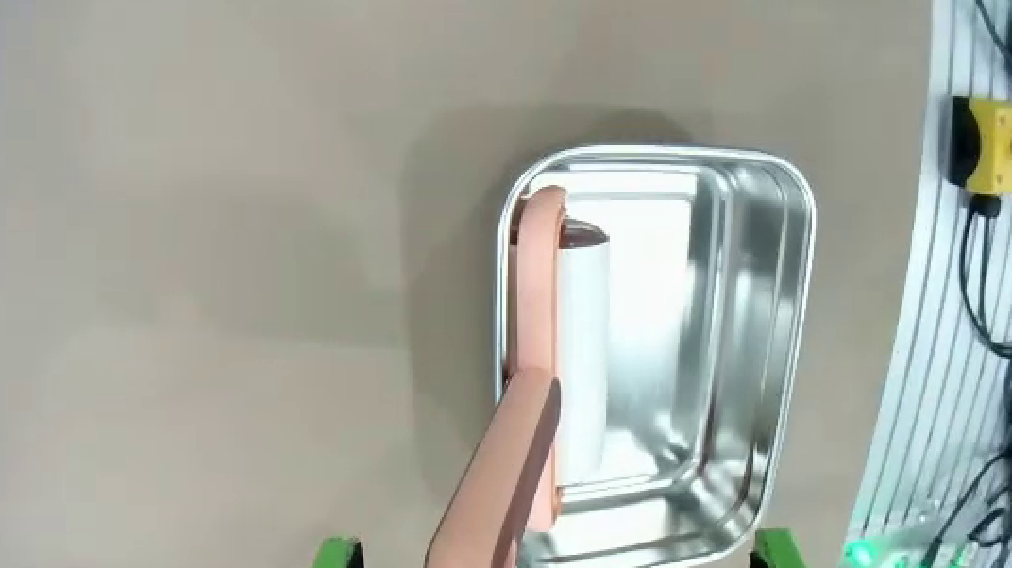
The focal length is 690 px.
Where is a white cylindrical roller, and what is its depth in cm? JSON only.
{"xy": [584, 246], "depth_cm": 24.4}
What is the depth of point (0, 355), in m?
0.230
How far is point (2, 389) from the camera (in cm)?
23.5
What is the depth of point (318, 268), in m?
0.262
